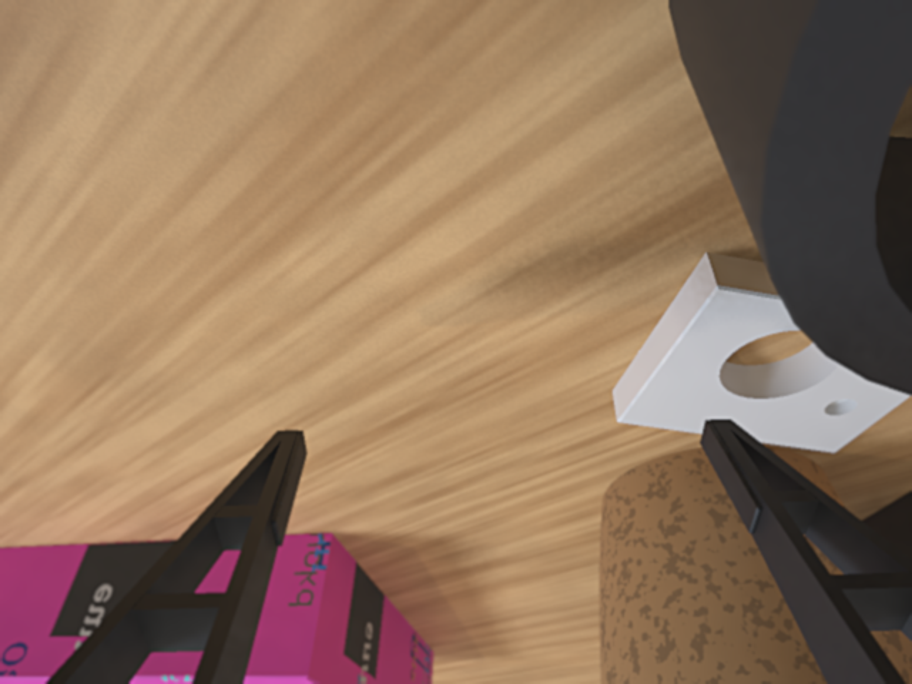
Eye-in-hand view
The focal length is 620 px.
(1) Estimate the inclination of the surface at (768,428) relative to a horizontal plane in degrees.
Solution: 0
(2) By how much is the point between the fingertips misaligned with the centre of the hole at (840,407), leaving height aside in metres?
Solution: 0.08
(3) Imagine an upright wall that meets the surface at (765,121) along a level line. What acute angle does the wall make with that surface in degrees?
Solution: 1
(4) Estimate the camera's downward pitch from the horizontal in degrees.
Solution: 40
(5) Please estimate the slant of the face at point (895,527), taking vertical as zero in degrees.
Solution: 0
